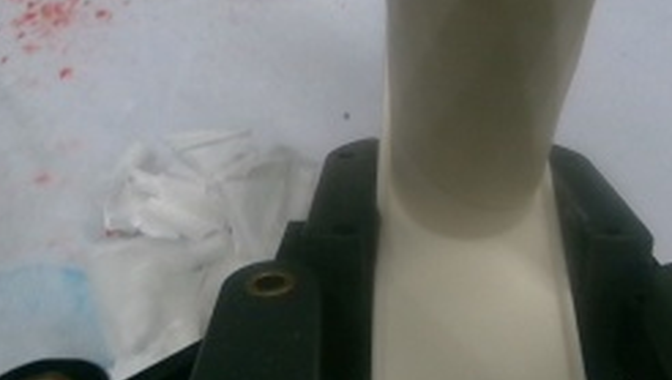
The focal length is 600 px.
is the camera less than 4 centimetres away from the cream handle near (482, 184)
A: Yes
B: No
B

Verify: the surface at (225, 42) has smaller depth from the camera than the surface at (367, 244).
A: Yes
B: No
B

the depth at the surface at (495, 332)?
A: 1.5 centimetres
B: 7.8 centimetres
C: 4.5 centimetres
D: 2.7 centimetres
B

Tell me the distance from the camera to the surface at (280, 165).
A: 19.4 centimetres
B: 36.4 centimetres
A

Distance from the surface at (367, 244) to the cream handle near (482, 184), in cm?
1.8 centimetres

